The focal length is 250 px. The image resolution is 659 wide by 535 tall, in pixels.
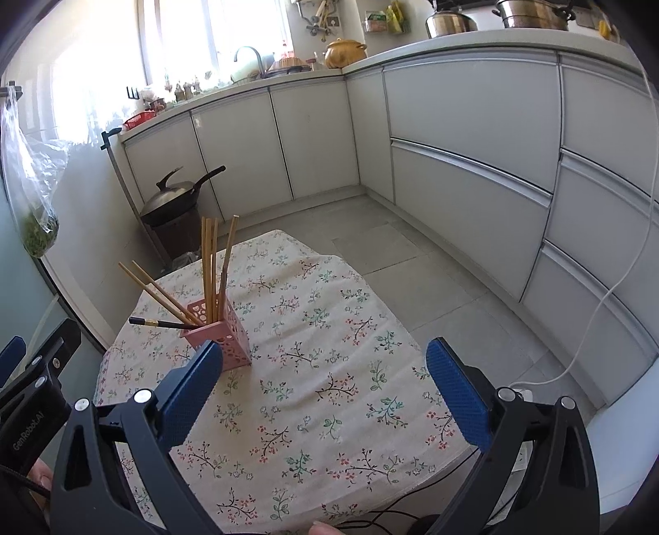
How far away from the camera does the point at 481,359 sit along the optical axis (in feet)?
1.799

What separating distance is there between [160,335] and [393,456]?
1.602 feet

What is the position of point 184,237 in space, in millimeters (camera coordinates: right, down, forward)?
(-631, -154, 1004)

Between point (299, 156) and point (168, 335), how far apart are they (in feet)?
3.606

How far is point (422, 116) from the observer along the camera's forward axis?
0.681 meters

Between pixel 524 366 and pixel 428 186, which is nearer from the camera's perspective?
pixel 524 366

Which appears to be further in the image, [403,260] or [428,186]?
[403,260]

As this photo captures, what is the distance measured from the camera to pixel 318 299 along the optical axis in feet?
1.492

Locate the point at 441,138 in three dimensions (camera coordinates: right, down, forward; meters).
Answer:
(0.360, -0.416, 0.651)

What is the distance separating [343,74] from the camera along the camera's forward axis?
3.284 ft

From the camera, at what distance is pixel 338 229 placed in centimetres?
120.2

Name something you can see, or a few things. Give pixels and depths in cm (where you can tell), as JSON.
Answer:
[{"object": "lidded wok", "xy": [177, 198], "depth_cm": 87.7}, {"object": "pink perforated utensil holder", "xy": [225, 340], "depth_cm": 33.1}, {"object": "floral tablecloth", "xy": [330, 371], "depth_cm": 34.1}, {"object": "white cable", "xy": [605, 296]}]

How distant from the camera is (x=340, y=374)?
13.11 inches

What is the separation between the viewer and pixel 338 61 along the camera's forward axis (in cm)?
93.9

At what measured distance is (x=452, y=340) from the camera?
2.030 ft

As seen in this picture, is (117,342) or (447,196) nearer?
(117,342)

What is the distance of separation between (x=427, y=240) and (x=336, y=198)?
641mm

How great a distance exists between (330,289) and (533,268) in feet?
1.694
